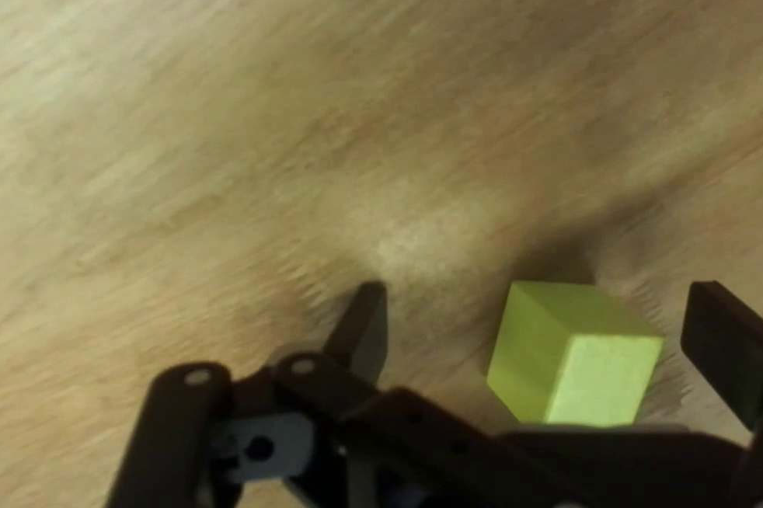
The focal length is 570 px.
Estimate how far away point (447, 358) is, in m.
0.17
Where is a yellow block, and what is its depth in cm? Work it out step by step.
Position in the image: (583, 367)
Edges: (497, 339), (650, 378)
Span in pixels = sqrt((650 - 497)^2 + (378 - 339)^2) = 158 px
Actual span ≈ 4.2 cm
Depth = focal length * actual span / span in pixels = 570 * 4.2 / 158 = 15.2 cm
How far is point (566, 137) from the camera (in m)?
0.15
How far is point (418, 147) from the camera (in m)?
0.14
